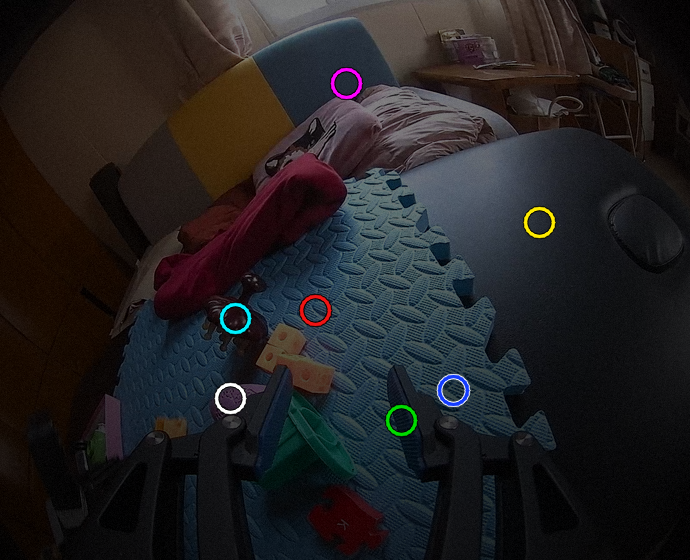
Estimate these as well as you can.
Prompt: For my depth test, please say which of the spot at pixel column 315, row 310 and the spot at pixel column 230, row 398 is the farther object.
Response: spot at pixel column 315, row 310

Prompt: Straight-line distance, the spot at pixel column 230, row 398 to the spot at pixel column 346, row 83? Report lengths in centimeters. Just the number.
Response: 87.9

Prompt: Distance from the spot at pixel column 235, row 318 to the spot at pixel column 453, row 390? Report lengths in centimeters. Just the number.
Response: 17.0

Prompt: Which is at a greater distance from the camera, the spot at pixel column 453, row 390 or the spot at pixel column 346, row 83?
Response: spot at pixel column 346, row 83

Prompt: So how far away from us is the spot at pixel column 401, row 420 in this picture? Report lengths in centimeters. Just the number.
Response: 9.0

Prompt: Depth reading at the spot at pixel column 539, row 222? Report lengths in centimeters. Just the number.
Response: 19.3

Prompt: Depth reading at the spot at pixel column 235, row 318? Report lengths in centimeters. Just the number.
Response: 20.3

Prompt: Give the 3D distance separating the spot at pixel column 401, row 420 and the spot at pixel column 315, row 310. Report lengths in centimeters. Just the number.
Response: 15.6

